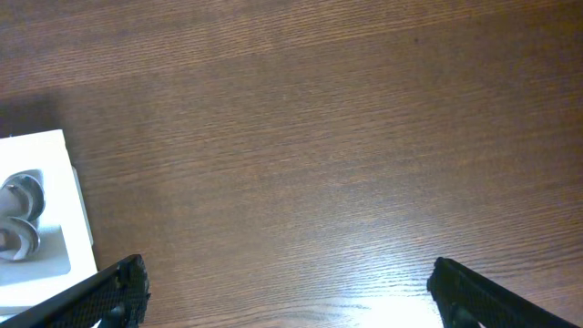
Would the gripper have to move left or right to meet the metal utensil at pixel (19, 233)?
left
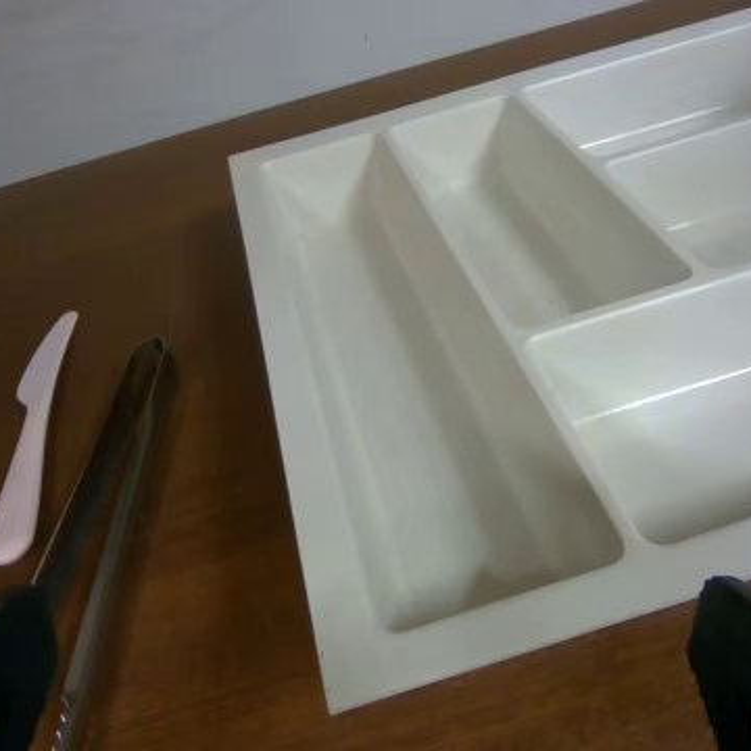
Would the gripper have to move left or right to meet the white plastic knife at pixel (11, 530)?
left
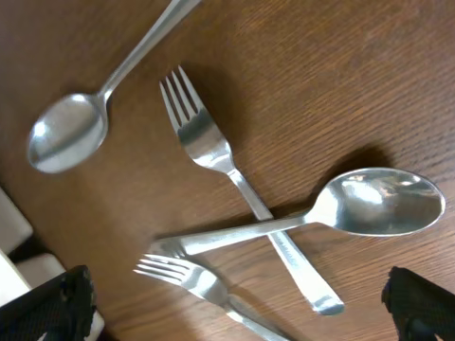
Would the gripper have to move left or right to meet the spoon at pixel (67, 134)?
left
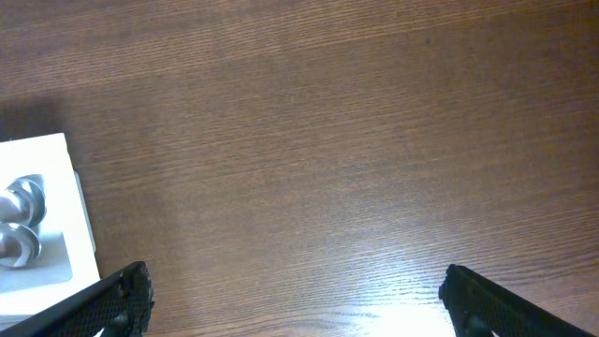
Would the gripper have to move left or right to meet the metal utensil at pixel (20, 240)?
left
